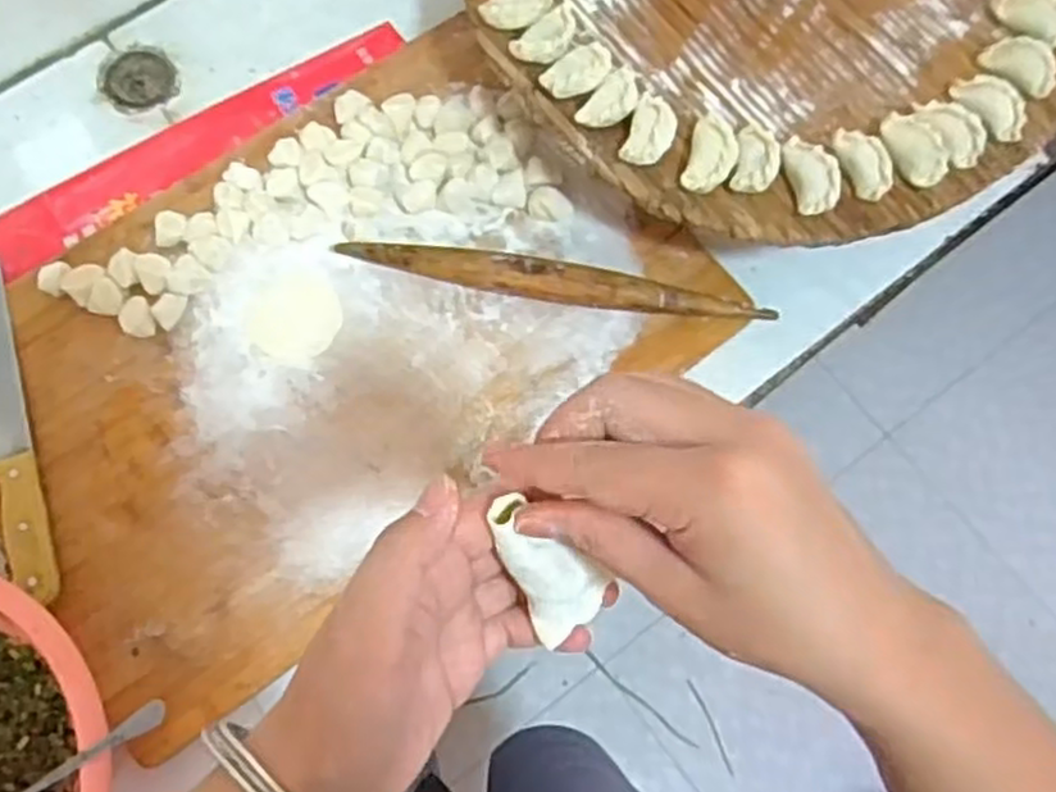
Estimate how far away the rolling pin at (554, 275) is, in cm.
69.4
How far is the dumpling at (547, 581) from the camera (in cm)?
31.3
